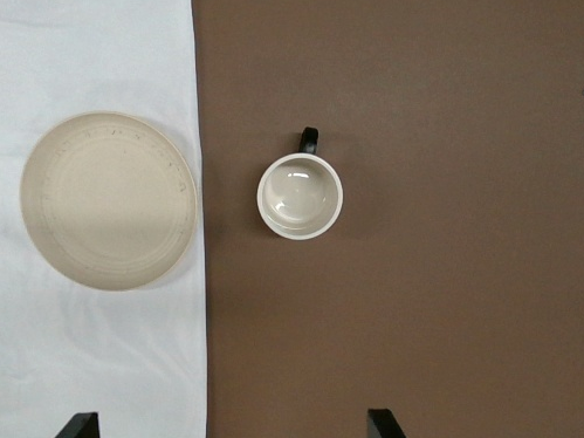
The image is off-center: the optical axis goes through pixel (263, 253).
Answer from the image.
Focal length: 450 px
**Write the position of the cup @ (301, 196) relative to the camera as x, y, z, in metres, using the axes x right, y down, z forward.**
(0.048, -0.073, 0.581)

